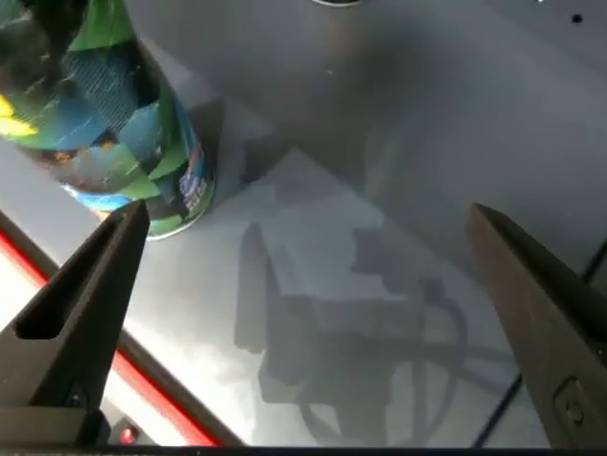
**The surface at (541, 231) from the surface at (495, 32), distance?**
14 centimeters

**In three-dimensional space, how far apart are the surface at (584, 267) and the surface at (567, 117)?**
10 centimeters

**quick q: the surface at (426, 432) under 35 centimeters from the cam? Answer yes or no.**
yes

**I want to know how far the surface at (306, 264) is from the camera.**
23 centimeters

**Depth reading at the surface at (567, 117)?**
27 centimeters

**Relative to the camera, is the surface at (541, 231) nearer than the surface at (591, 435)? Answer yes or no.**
no

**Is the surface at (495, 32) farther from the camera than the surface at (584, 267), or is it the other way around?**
the surface at (495, 32)

